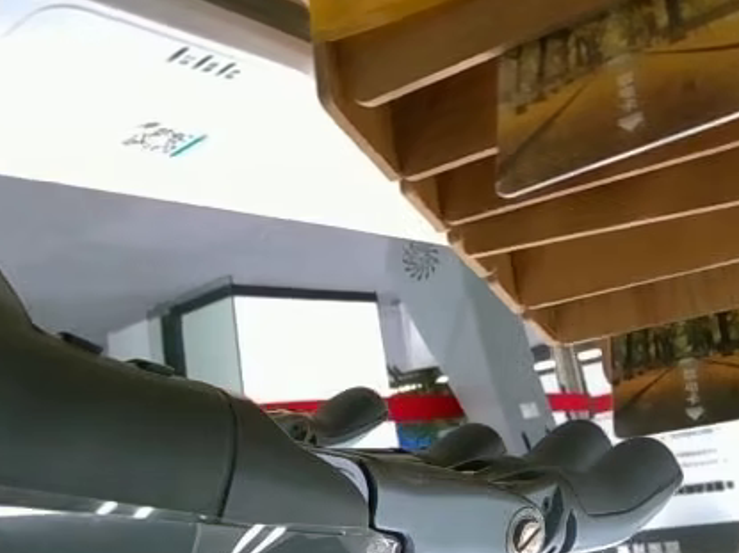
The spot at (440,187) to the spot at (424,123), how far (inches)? 0.9 inches
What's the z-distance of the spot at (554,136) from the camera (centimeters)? 14.4 centimeters
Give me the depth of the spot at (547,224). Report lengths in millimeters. 215 millimeters
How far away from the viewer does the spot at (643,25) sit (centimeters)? 14.3 centimeters
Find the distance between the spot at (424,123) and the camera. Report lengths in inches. 8.0 inches
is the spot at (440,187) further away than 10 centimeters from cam yes
